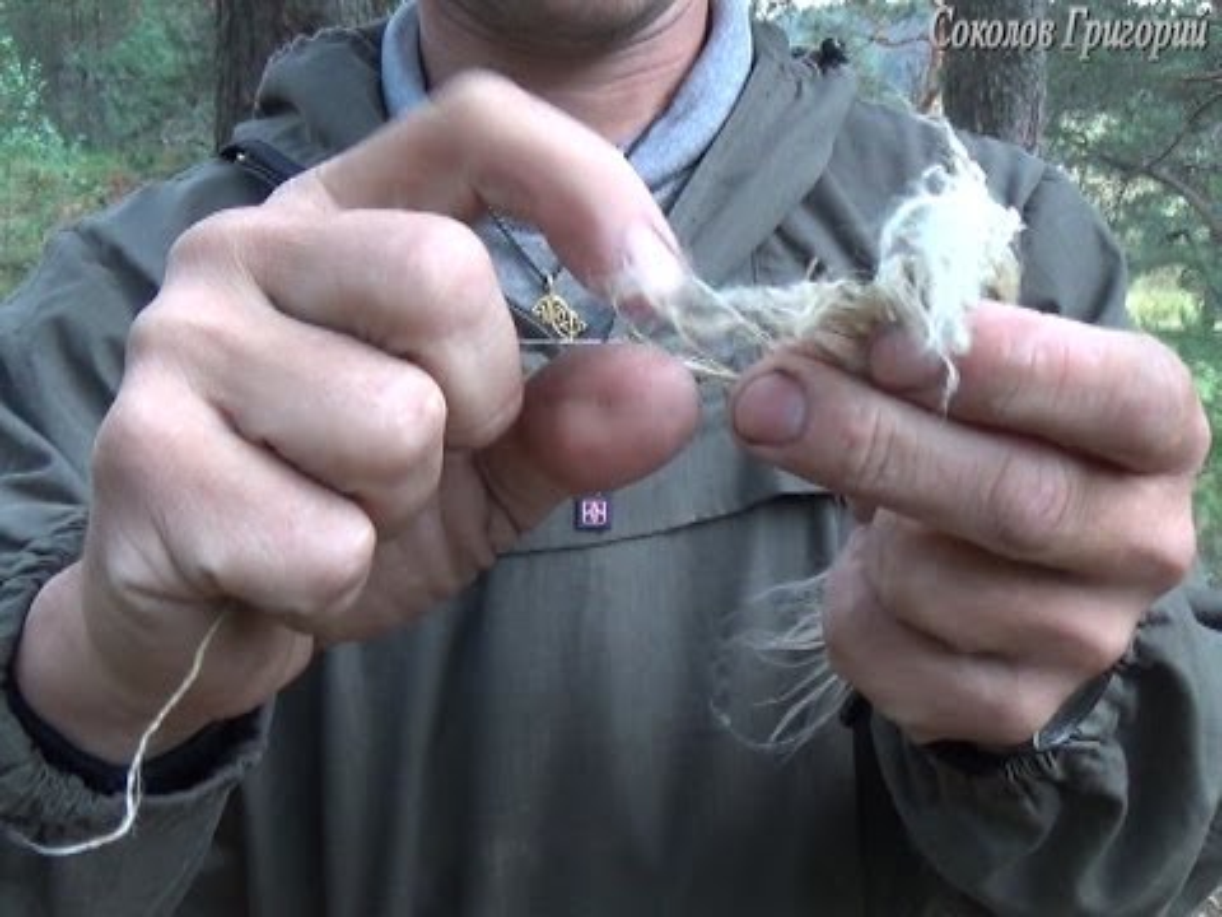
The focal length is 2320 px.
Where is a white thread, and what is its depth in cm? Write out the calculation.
Pixel: (136, 762)
Endpoints: (70, 854), (230, 610)
Size in the image = sqrt((230 - 70)^2 + (854 - 610)^2) = 292 px
Actual size: about 6.8 cm
Depth = focal length * actual size / size in the image = 2320 * 6.8 / 292 = 54.0 cm
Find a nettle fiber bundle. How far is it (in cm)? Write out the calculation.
Pixel: (833, 324)
Endpoints: (726, 722), (945, 126)
Size in the image = sqrt((945 - 726)^2 + (722 - 126)^2) = 635 px
Actual size: about 14.5 cm
Depth = focal length * actual size / size in the image = 2320 * 14.5 / 635 = 53.0 cm
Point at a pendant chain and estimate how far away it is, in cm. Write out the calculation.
Pixel: (548, 294)
Endpoints: (543, 324), (642, 131)
Size in the image = sqrt((642 - 543)^2 + (324 - 131)^2) = 217 px
Actual size: about 6.6 cm
Depth = focal length * actual size / size in the image = 2320 * 6.6 / 217 = 70.6 cm
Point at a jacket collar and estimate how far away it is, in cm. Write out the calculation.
Pixel: (706, 207)
Endpoints: (263, 95), (828, 156)
Size in the image = sqrt((828 - 263)^2 + (156 - 95)^2) = 568 px
Actual size: about 18.3 cm
Depth = focal length * actual size / size in the image = 2320 * 18.3 / 568 = 74.7 cm
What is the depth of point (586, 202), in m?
0.51
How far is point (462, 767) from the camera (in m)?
0.70
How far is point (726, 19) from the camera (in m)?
0.80
